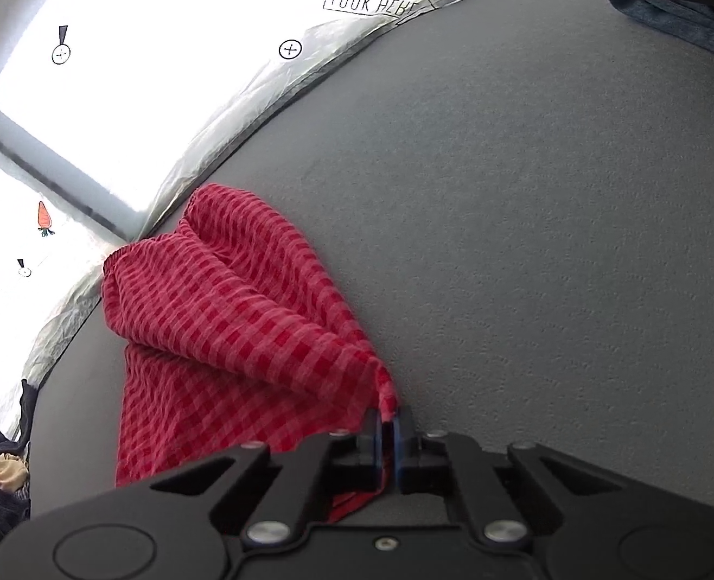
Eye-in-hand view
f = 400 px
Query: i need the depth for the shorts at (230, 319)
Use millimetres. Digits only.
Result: 205
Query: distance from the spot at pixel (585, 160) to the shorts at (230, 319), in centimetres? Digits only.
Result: 20.5
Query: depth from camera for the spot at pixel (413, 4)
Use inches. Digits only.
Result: 16.0
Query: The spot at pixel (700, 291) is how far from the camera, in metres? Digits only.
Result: 0.118
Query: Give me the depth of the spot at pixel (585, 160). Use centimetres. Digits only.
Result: 18.2
